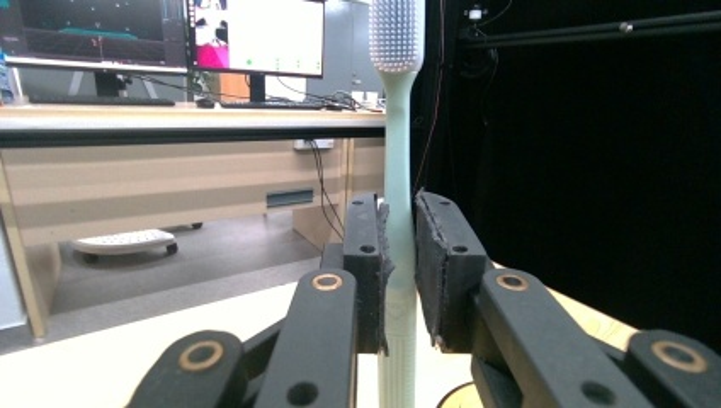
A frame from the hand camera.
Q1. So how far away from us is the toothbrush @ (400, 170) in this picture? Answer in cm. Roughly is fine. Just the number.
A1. 10

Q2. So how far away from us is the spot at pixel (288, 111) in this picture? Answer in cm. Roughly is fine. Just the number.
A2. 154

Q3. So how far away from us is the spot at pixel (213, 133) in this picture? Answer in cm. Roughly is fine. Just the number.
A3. 109

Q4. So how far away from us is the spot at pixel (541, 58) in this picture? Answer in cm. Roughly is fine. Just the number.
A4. 123

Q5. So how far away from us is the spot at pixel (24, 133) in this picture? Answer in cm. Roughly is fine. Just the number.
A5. 87

